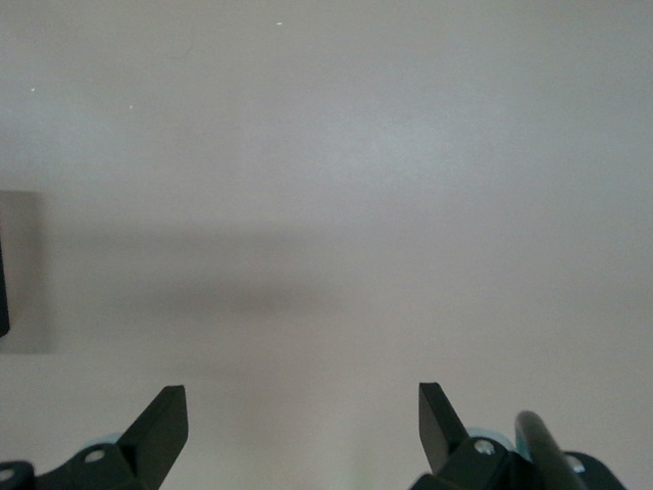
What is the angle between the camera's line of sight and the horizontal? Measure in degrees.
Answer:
81 degrees.
